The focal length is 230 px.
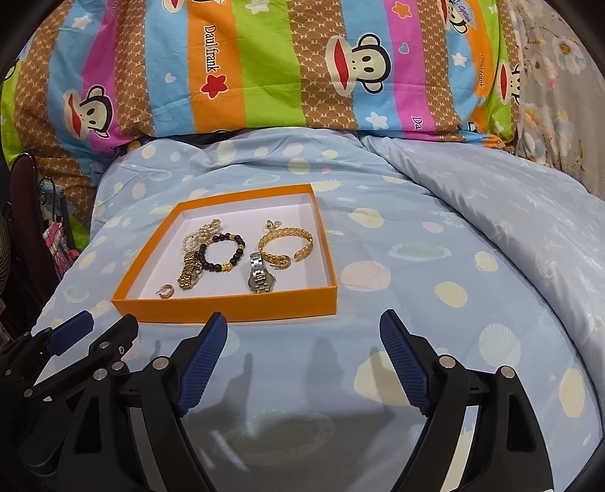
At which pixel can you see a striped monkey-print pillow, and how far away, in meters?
(284, 64), 0.435 meters

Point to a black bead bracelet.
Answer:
(223, 252)

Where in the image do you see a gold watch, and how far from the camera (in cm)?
[189, 274], 22.2 cm

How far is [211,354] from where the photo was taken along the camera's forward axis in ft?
0.290

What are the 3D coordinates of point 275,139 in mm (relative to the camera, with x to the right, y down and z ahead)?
(-67, -269, 503)

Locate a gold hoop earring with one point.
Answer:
[166, 290]

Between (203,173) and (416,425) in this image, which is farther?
(203,173)

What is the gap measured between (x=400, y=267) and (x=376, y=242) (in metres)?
0.047

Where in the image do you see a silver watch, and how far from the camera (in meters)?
[259, 278], 0.208 meters

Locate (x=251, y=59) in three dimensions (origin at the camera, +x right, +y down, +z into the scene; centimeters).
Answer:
(-13.0, -48.2, 42.4)

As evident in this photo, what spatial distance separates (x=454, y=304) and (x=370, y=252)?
103 mm

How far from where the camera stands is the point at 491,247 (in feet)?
0.771

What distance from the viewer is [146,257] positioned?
23.2cm

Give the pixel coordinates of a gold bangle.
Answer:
(286, 244)

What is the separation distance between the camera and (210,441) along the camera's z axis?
0.103m

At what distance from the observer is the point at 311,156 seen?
1.538 feet

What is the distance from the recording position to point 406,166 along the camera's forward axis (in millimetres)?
418

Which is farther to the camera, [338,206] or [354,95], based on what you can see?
[354,95]

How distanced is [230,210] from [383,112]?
0.530 meters

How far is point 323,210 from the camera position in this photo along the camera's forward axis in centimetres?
32.5

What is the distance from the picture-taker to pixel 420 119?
22.12 inches

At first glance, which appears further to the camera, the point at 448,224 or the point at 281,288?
the point at 448,224

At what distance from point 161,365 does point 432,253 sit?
26.1 cm
